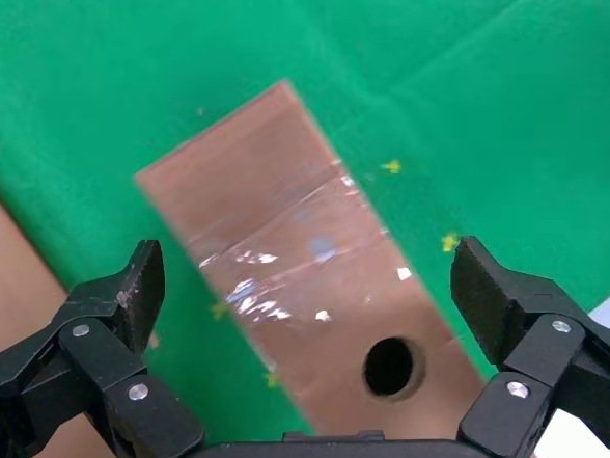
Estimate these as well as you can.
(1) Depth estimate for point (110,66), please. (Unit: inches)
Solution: It's 12.1 inches away.
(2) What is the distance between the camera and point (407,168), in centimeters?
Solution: 35.0 centimeters, roughly.
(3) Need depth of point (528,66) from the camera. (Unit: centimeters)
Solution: 36.5 centimeters, roughly.
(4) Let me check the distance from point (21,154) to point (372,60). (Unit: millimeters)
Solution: Approximately 264 millimeters.
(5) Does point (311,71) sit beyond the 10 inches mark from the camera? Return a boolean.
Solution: True
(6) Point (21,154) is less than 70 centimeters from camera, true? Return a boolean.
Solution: True
